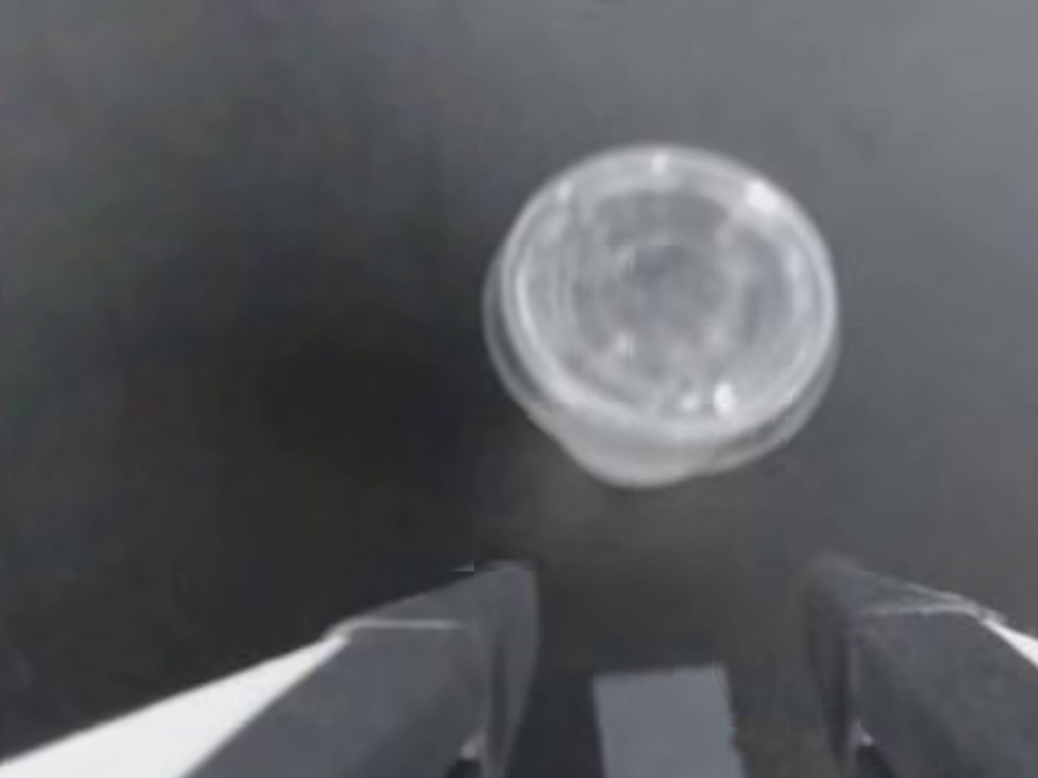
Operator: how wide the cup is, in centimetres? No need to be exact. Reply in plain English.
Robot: The real-world width of the cup is close to 5 centimetres.
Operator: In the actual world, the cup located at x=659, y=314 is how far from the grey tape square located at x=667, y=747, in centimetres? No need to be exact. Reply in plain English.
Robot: The grey tape square lies at a distance from the cup of about 6 centimetres.
